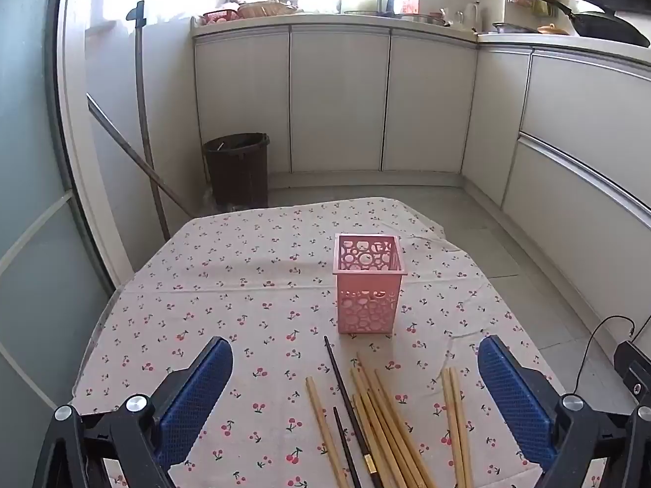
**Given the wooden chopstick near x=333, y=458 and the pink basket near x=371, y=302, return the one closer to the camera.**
the wooden chopstick

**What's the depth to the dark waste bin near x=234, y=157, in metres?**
0.93 metres

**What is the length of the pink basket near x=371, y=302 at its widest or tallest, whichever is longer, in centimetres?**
12 centimetres

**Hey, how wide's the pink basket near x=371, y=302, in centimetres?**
7 centimetres

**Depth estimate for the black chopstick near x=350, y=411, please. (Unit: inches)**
11 inches

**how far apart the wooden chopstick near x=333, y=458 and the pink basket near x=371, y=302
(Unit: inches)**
7 inches

